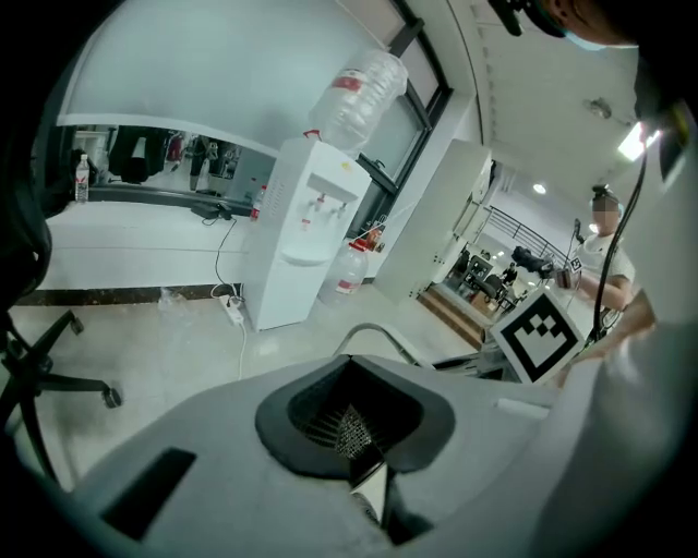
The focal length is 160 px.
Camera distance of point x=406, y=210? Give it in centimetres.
Roughly 162 centimetres.
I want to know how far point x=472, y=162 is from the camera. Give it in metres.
The depth is 1.17 metres.
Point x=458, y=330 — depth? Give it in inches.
Around 72 inches.
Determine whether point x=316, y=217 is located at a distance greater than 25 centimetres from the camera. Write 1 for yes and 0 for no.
1
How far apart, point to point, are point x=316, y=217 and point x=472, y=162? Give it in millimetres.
Somewhere around 1660 millimetres.
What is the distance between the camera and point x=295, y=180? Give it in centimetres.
The camera is 46 centimetres from point x=295, y=180.
